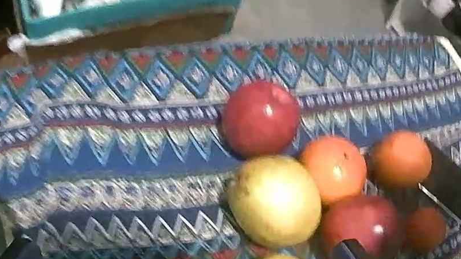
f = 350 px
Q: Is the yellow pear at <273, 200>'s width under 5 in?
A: Yes.
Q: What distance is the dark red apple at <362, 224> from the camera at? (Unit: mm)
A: 237 mm.
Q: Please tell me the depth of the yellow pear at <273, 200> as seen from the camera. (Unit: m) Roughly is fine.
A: 0.24 m.
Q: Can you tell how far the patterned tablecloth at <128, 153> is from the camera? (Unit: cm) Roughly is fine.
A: 30 cm.
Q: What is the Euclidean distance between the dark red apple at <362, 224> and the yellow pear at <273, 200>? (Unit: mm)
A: 75 mm.
